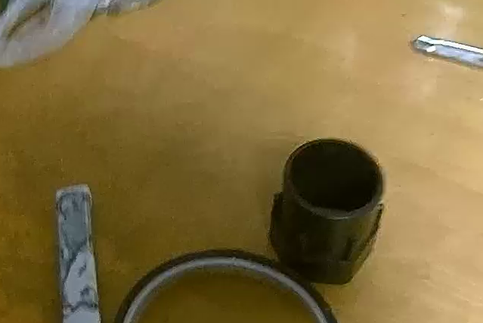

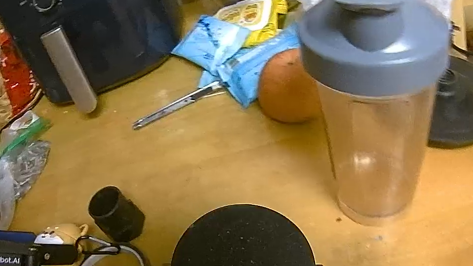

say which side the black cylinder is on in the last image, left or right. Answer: left
